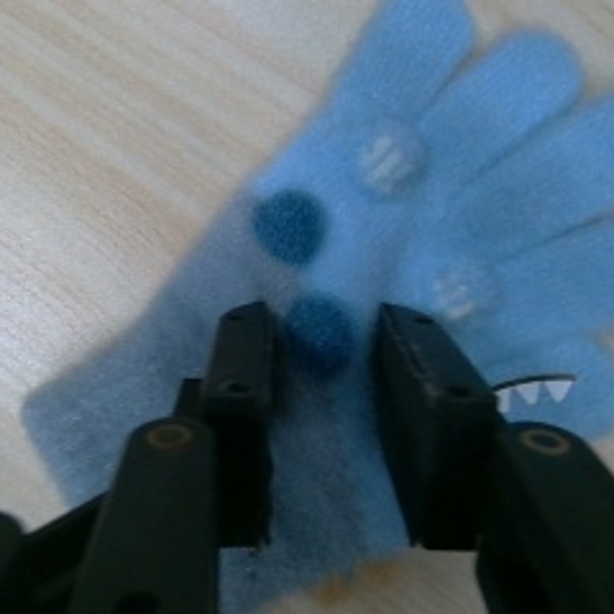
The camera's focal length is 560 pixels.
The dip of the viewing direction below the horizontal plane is 86 deg.
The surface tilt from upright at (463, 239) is 85 deg.
